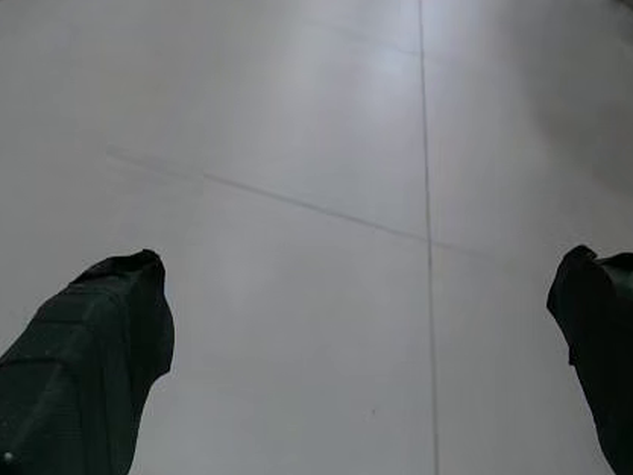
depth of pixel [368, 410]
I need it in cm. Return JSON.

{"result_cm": 69.8}

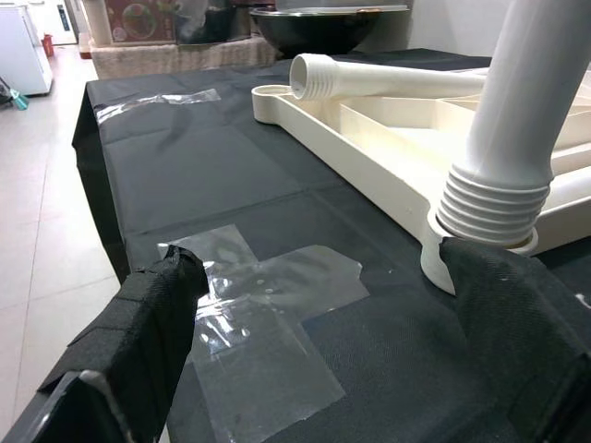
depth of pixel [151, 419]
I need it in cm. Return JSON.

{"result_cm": 7.4}

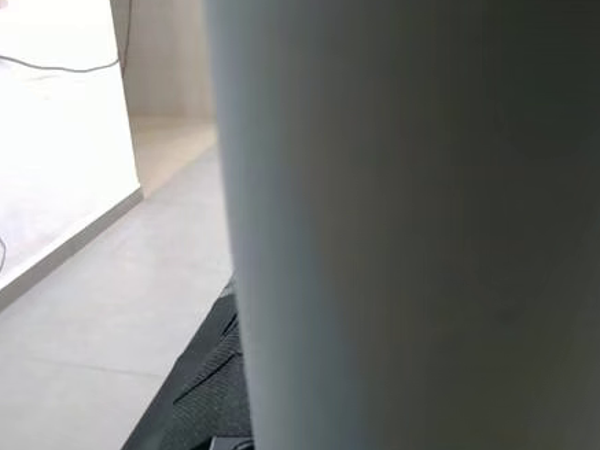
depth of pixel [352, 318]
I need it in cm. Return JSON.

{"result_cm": 6.0}

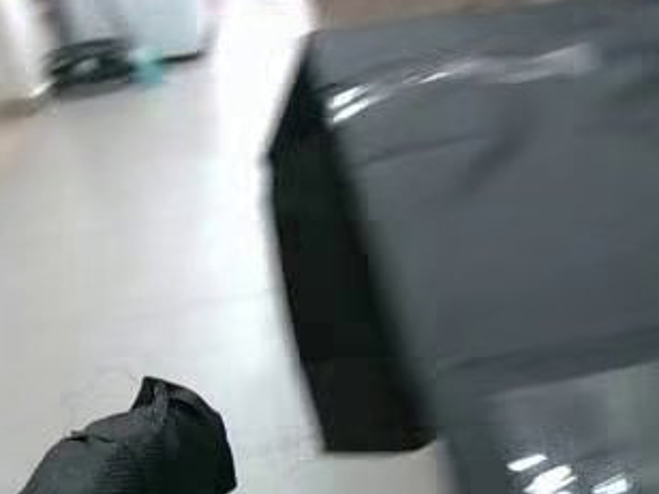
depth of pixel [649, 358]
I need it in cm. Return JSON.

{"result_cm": 27.2}

